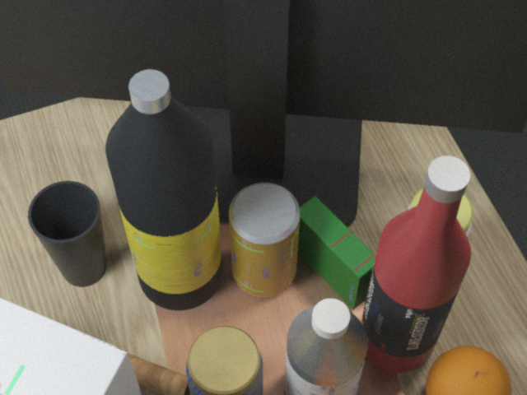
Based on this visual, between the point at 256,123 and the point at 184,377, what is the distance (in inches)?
10.14

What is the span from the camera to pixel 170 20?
0.840 metres

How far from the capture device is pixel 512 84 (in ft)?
2.847

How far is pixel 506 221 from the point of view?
5.554 feet

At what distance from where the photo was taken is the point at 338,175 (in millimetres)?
1005

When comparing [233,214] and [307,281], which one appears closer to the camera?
[233,214]

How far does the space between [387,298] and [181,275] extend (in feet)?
0.660

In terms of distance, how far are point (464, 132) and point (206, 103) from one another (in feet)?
3.175

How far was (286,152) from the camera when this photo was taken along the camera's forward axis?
40.17 inches

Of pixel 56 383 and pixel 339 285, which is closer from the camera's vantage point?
pixel 56 383

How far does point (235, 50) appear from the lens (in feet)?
2.708

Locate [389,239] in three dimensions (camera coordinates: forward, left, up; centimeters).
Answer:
(74.5, -10.2, -3.4)

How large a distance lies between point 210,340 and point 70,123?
37.9cm

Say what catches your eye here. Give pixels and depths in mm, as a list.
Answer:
- box [334, 252]: 884 mm

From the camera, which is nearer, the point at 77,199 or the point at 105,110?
the point at 77,199

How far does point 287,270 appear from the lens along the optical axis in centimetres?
90.4

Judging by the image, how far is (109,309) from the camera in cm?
93.4

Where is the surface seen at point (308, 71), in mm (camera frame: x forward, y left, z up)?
(881, -43, 121)
